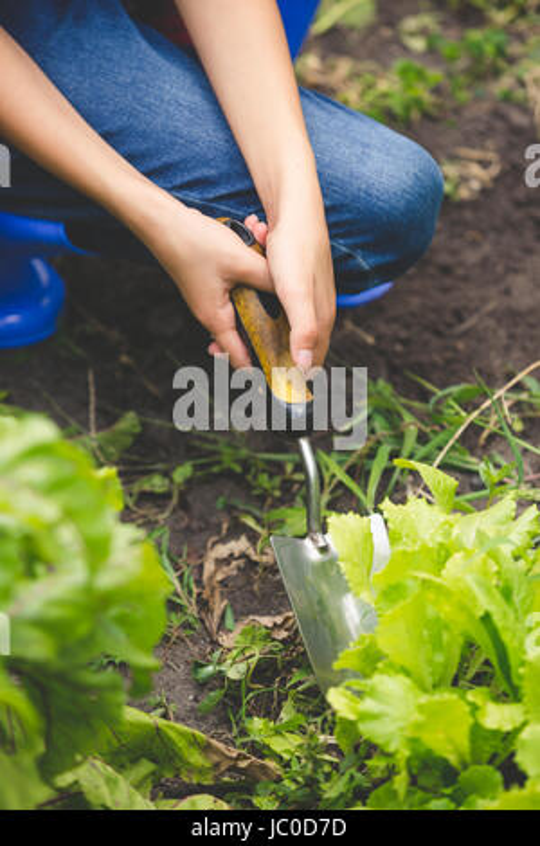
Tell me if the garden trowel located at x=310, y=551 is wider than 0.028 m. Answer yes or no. Yes.
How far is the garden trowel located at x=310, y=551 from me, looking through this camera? Approx. 0.700 m.
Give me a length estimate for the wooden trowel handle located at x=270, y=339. Approx. 0.138 m.
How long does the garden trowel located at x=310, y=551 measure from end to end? Approx. 0.283 m.
